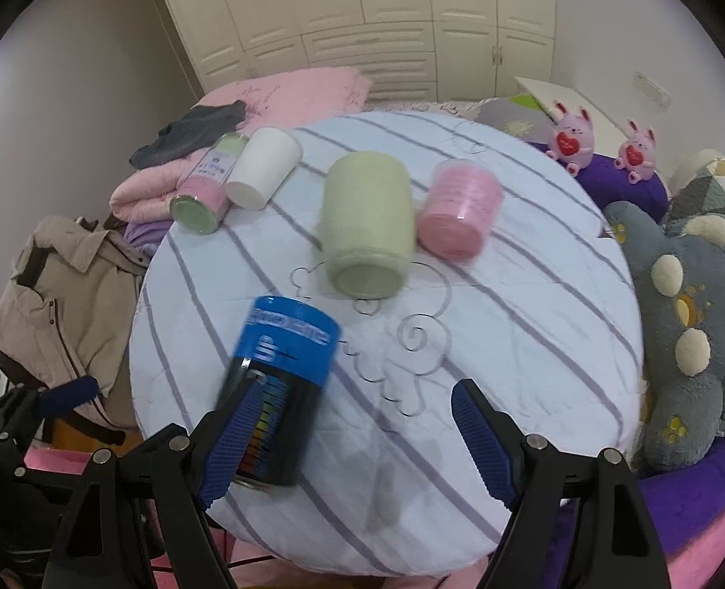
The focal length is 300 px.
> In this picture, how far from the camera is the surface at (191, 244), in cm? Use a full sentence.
From the lens, the surface at (191, 244) is about 31.2 centimeters away.
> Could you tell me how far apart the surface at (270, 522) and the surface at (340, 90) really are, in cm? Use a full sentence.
The surface at (270, 522) and the surface at (340, 90) sit about 130.5 centimeters from each other.
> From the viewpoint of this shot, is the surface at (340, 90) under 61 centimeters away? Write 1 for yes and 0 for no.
0
